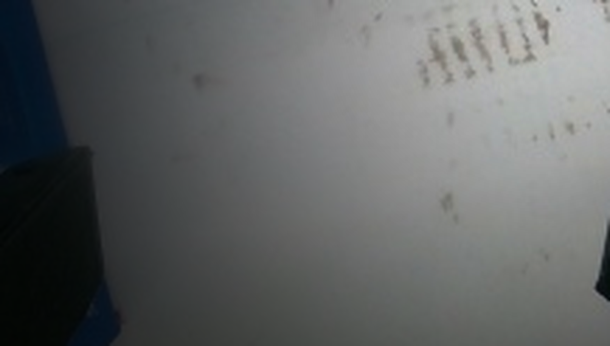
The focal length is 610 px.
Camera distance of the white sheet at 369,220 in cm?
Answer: 32.5
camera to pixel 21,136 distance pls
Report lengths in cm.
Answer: 26.5
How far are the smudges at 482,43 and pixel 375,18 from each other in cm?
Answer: 5.7
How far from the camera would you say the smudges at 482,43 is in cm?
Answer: 31.5
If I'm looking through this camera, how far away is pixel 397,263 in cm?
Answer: 32.8
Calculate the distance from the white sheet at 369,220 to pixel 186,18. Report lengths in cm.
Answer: 14.3
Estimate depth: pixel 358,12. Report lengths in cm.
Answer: 31.2
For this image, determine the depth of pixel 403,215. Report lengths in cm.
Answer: 32.5
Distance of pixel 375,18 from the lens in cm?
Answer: 31.2
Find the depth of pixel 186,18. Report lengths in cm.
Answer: 31.0
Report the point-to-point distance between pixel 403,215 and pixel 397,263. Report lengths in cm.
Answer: 2.6
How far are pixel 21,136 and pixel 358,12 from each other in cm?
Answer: 17.4
